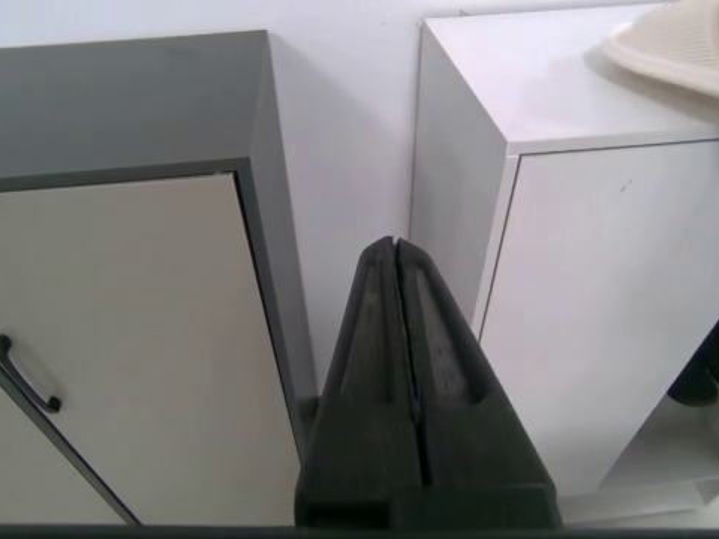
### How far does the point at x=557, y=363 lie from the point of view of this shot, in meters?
0.472

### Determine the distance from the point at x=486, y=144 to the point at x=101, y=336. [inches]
13.0

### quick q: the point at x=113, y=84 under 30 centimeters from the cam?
No

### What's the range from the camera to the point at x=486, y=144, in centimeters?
34.2

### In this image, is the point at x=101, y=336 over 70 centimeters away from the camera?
No

